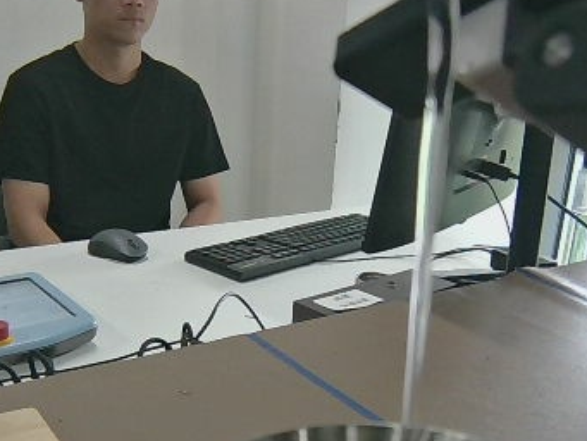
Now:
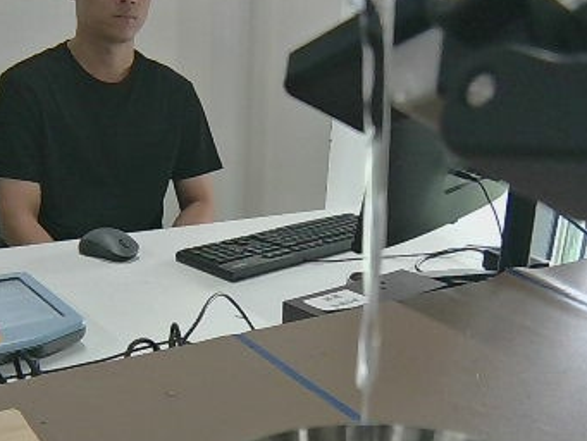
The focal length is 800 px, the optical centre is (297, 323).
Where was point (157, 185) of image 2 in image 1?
[165, 186]
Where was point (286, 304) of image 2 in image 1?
[296, 303]
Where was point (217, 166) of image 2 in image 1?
[224, 167]
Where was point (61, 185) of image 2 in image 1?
[69, 186]
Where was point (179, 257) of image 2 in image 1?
[188, 257]
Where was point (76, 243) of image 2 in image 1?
[85, 244]
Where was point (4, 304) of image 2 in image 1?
[15, 304]
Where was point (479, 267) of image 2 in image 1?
[487, 267]
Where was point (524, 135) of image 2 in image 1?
moved
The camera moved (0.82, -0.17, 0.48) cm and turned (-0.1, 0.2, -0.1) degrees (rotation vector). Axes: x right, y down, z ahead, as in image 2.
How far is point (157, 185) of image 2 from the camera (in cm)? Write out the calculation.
In image 1: (165, 186)
Lens distortion: small
Corrected for the turn = (165, 186) rotated by (0.1, -0.2, 0.1) degrees = (162, 184)
Disparity in x = 162 - 157 = 5 px, too small to triangulate
Depth by eye ≈ 178.4 cm
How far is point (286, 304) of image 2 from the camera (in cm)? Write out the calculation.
In image 1: (296, 303)
Lens distortion: small
Corrected for the turn = (296, 303) rotated by (0.1, -0.2, 0.1) degrees = (293, 302)
Disparity in x = 293 - 286 = 7 px, too small to triangulate
Depth by eye ≈ 97.3 cm
